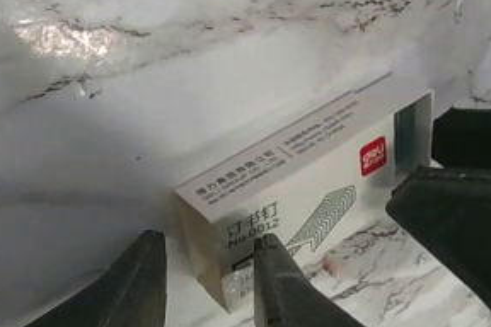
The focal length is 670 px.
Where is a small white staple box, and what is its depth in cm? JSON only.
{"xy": [314, 181], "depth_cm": 15.2}
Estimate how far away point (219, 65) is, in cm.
14.0
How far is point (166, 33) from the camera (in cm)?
12.8
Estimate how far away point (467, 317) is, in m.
0.293
